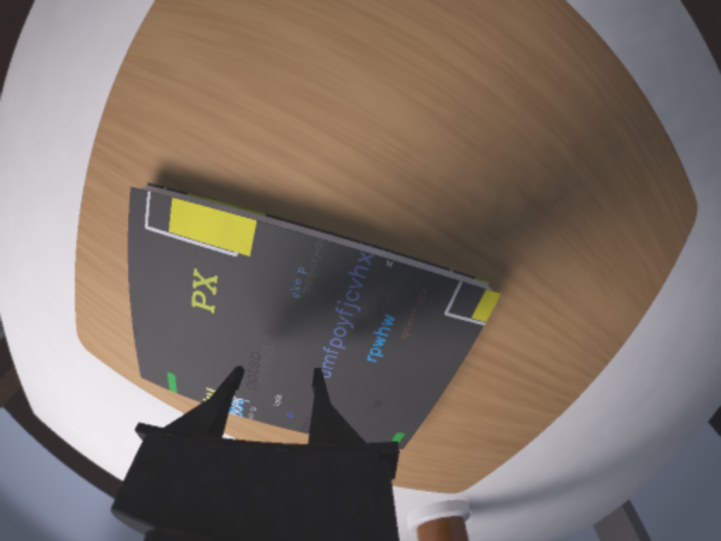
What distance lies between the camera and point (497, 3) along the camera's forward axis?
0.108 m

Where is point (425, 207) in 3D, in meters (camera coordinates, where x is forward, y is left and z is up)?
(0.156, -0.036, 0.034)

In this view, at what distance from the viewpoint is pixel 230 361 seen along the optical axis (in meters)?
0.172

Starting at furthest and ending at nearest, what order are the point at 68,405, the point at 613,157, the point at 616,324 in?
1. the point at 68,405
2. the point at 616,324
3. the point at 613,157

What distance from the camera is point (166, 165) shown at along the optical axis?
0.141 meters

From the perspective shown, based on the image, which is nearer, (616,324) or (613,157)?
(613,157)

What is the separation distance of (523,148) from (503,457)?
1.012 ft

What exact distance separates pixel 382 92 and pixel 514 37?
0.090 meters

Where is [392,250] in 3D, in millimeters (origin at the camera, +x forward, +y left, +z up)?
(165, -18, 11)

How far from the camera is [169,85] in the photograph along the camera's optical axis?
0.123m

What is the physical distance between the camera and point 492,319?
0.185m

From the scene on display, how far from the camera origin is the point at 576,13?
104 millimetres

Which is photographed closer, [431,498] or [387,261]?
[387,261]

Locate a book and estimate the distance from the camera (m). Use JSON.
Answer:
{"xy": [293, 314], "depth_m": 0.159}

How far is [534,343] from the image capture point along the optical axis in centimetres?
19.5

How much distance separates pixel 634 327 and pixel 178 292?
15.01 inches

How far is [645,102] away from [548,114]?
11.0 centimetres

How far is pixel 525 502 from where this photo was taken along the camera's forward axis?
1.111 ft
